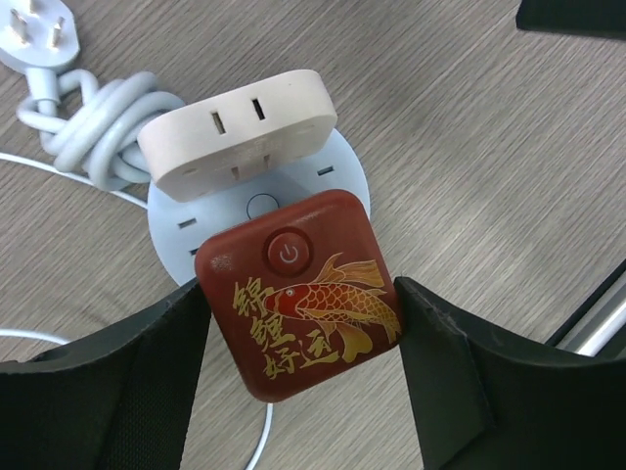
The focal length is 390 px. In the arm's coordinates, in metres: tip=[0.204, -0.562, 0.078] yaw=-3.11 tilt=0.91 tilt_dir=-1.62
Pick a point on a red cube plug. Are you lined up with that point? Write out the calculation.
Red cube plug: at (297, 294)
Spot straight below the gripper: (305, 284)
Offset right in the picture: about -0.005 m
Offset up in the picture: about 0.000 m
Picture right, in the arm's axes = (cos(yaw), sin(yaw)) = (cos(-3.11), sin(-3.11)) = (-1.000, -0.032)
Picture up, in the arm's axes = (-sin(yaw), cos(yaw)) = (0.032, -1.000)
Move = offset right * picture right + offset up * picture up = -0.005 * (-1.000, -0.032) + 0.000 * (0.032, -1.000) = (0.005, 0.000) m
Target = tip + move = (0.204, -0.562) + (0.005, 0.000) = (0.209, -0.562) m
Distance to move = sqrt(0.005^2 + 0.000^2) = 0.005 m
Lined up (within 0.02 m)? 0.005 < 0.02, so yes
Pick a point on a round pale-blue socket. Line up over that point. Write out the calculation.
Round pale-blue socket: at (337, 166)
Spot straight below the gripper: (305, 284)
Offset right in the picture: about 0.018 m
Offset up in the picture: about 0.051 m
Picture right, in the arm's axes = (cos(yaw), sin(yaw)) = (cos(-3.11), sin(-3.11)) = (-1.000, -0.032)
Picture up, in the arm's axes = (-sin(yaw), cos(yaw)) = (0.032, -1.000)
Move = offset right * picture right + offset up * picture up = 0.018 * (-1.000, -0.032) + 0.051 * (0.032, -1.000) = (-0.016, -0.052) m
Target = tip + move = (0.204, -0.562) + (-0.016, -0.052) = (0.188, -0.614) m
Distance to move = sqrt((-0.016)^2 + (-0.052)^2) = 0.054 m
Lined up to begin with (within 0.02 m)? 0.054 >= 0.02, so no
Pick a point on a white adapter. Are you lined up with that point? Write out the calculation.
White adapter: at (235, 132)
Spot straight below the gripper: (305, 284)
Offset right in the picture: about -0.024 m
Offset up in the picture: about 0.048 m
Picture right, in the arm's axes = (cos(yaw), sin(yaw)) = (cos(-3.11), sin(-3.11)) = (-1.000, -0.032)
Picture up, in the arm's axes = (-sin(yaw), cos(yaw)) = (0.032, -1.000)
Move = offset right * picture right + offset up * picture up = -0.024 * (-1.000, -0.032) + 0.048 * (0.032, -1.000) = (0.026, -0.047) m
Target = tip + move = (0.204, -0.562) + (0.026, -0.047) = (0.230, -0.609) m
Distance to move = sqrt(0.026^2 + (-0.047)^2) = 0.054 m
Lined up (within 0.02 m)? 0.054 >= 0.02, so no
